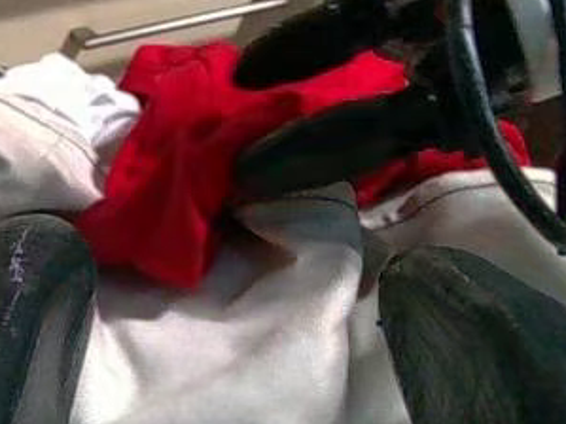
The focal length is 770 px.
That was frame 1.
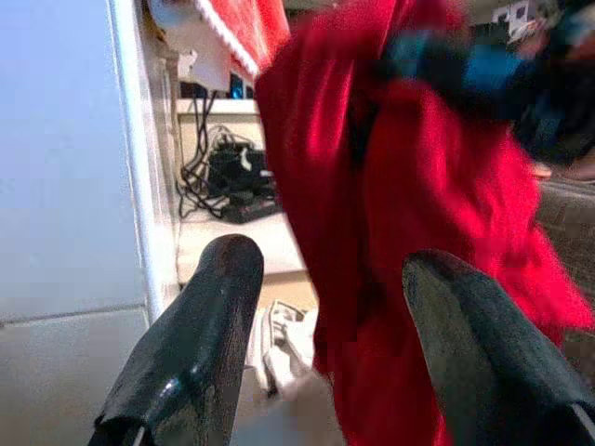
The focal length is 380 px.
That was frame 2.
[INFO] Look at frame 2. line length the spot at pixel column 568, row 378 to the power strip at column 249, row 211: 70.8 cm
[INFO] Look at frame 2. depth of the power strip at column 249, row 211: 75.0 cm
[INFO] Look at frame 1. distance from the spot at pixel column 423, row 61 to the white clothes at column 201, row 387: 12.6 cm
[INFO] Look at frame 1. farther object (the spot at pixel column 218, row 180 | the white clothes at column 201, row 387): the spot at pixel column 218, row 180
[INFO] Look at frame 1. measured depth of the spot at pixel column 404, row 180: 32.1 cm
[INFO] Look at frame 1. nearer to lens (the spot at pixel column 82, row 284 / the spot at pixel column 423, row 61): the spot at pixel column 82, row 284
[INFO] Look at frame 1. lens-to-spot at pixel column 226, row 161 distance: 28.7 cm
